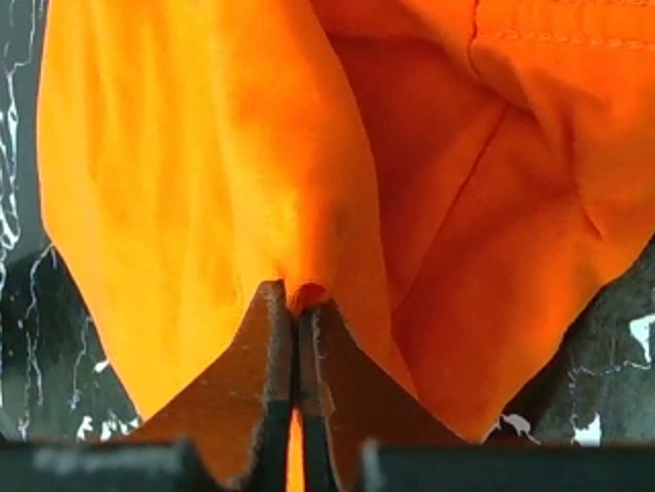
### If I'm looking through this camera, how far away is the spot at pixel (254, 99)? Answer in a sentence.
Relative to the camera, the spot at pixel (254, 99) sits at a depth of 165 mm.

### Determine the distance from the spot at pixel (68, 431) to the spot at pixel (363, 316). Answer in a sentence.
The distance of the spot at pixel (68, 431) from the spot at pixel (363, 316) is about 325 mm.

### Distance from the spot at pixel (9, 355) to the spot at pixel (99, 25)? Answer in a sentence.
The real-world distance between the spot at pixel (99, 25) and the spot at pixel (9, 355) is approximately 283 mm.

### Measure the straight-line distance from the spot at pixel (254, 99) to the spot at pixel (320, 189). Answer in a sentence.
In the real scene, the spot at pixel (254, 99) and the spot at pixel (320, 189) are separated by 27 mm, point to point.

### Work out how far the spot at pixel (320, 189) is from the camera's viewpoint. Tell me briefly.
The depth of the spot at pixel (320, 189) is 153 mm.

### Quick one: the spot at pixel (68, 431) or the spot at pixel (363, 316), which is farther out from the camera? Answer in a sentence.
Ranking the spot at pixel (363, 316) and the spot at pixel (68, 431) by depth, the farther comes out as the spot at pixel (68, 431).

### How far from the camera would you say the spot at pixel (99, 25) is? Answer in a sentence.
The camera sees the spot at pixel (99, 25) at a depth of 257 mm.

